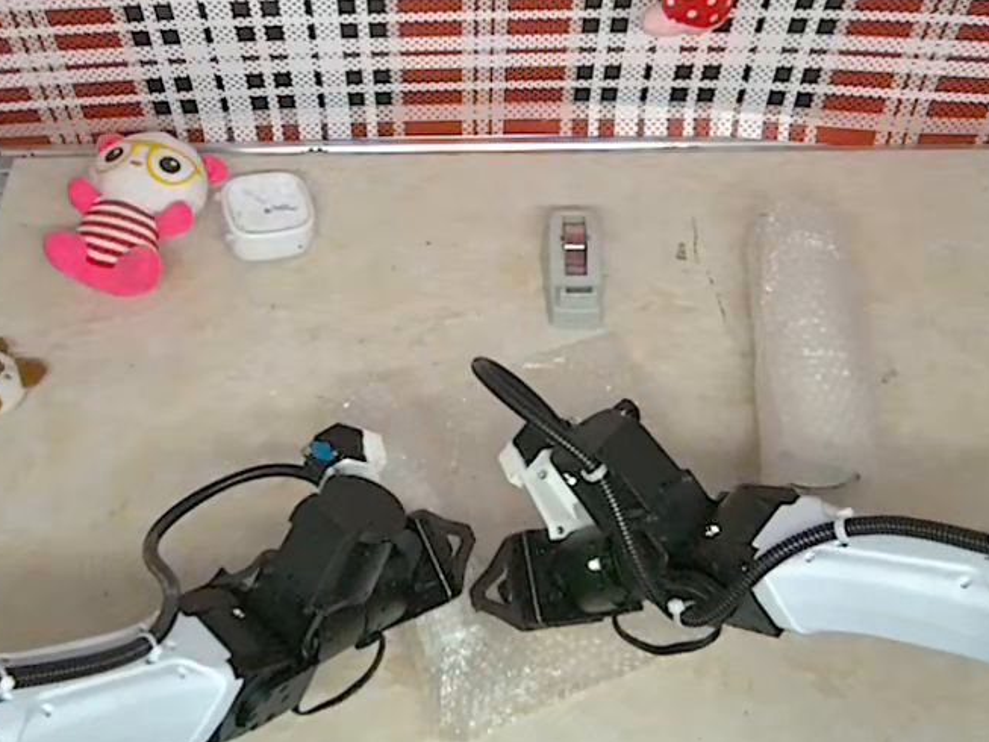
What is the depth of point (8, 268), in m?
1.155
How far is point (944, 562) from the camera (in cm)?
53.8
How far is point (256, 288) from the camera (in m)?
1.118
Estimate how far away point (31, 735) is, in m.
0.482
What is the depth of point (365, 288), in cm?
111.9
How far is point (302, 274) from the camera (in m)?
1.133
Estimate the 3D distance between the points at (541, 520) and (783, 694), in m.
0.261
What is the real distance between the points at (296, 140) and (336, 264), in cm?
21.1
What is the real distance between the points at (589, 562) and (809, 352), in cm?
32.7
